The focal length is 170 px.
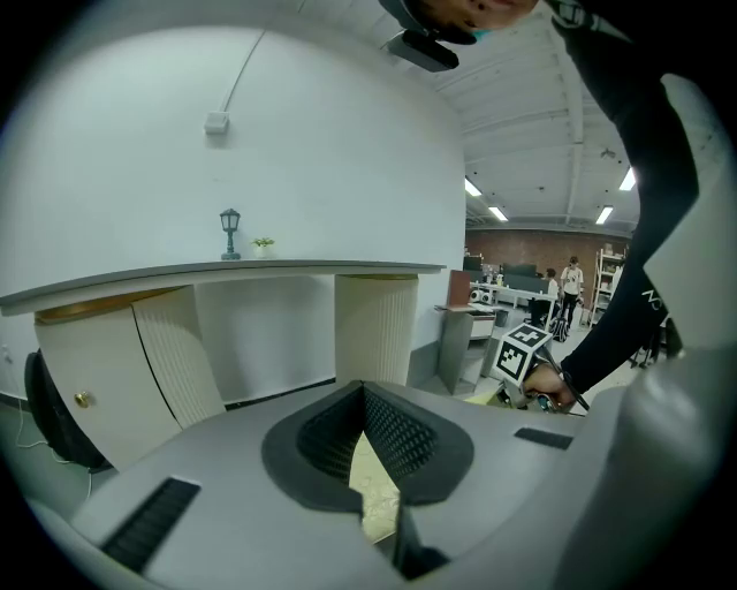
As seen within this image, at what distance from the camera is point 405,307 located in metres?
0.492

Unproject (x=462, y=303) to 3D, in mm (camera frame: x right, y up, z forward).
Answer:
(896, -73, 1497)

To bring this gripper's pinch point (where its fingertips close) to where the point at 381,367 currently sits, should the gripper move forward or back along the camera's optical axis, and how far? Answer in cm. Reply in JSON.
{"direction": "forward", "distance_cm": 40.1}

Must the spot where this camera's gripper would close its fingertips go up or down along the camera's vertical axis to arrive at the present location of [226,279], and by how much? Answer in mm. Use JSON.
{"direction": "up", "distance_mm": 75}

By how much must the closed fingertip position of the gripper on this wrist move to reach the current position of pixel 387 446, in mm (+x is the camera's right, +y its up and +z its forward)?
(4, -29, -33)

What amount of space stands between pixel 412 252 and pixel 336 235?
536 mm

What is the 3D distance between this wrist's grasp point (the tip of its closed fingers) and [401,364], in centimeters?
47.8

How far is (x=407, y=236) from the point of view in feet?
3.393

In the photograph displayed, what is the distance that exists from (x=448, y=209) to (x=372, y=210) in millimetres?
771

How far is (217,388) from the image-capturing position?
0.359 metres

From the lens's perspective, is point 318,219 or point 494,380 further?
point 494,380

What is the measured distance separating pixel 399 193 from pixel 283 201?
2.154 ft

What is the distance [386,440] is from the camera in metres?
0.078

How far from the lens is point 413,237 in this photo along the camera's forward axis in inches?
42.12

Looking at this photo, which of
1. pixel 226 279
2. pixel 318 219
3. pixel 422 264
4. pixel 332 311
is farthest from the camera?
pixel 332 311

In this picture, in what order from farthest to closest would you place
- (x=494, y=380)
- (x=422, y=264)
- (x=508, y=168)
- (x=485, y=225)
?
1. (x=485, y=225)
2. (x=508, y=168)
3. (x=494, y=380)
4. (x=422, y=264)

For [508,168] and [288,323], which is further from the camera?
[508,168]

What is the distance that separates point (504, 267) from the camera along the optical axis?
254.9 cm

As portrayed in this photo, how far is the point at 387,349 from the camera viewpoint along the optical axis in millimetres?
500

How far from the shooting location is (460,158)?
4.077 feet

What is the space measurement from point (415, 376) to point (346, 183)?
143.1cm

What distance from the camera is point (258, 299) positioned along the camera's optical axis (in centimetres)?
64.9

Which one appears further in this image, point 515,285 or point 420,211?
point 515,285

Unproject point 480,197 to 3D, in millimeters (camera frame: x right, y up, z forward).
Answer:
(2592, 2226, 3210)

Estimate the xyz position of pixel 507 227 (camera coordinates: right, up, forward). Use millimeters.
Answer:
(3919, 1899, 3870)

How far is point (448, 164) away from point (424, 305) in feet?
3.936

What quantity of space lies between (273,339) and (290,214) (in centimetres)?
54.3
